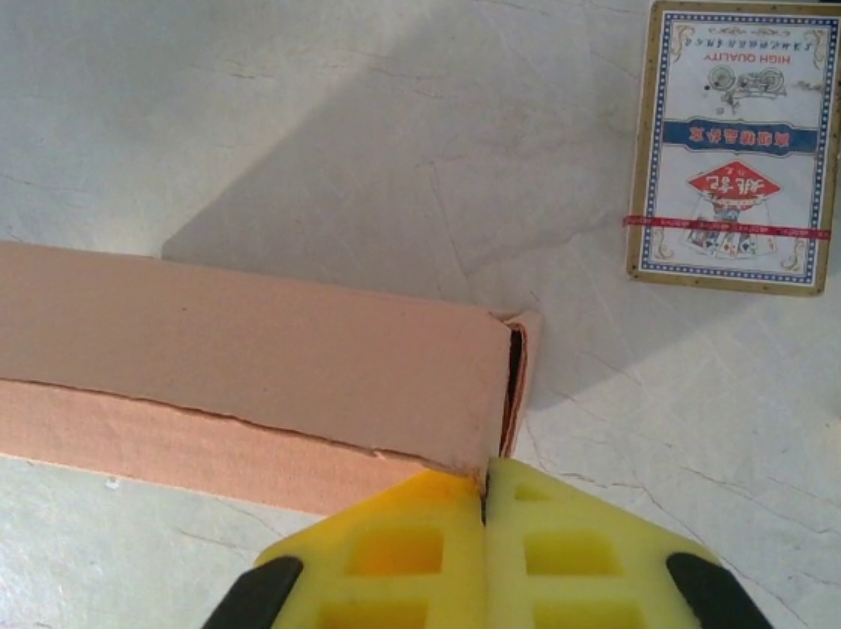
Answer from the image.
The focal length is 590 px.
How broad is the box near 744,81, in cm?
5.9 cm
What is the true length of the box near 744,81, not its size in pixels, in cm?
8.7 cm
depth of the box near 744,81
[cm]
17.7 cm
